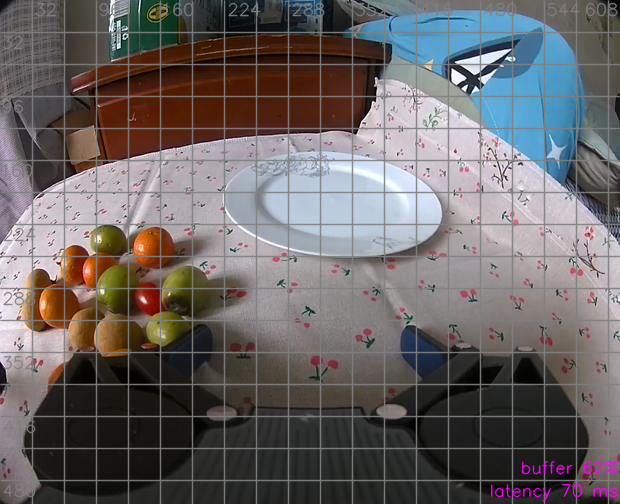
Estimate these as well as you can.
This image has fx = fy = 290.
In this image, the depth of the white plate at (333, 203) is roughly 10 inches.
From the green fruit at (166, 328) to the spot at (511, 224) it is 11 inches.
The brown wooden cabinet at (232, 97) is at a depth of 14 inches.
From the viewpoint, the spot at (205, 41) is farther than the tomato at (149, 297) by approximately 5 inches.
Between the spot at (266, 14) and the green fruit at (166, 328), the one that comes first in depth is the green fruit at (166, 328).
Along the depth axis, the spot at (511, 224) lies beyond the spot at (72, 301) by 3 inches.
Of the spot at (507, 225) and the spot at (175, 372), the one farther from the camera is the spot at (507, 225).
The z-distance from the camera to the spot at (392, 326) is 6 inches.
